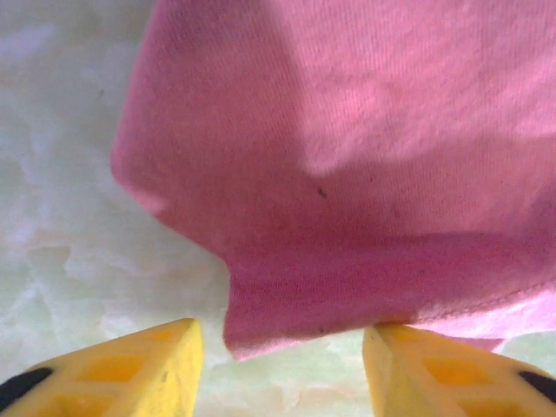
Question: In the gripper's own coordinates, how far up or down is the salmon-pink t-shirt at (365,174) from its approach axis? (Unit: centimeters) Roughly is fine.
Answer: up by 3 centimeters

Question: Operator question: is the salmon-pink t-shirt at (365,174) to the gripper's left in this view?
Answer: no

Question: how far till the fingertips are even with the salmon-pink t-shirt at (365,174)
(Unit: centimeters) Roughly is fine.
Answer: 2 centimeters

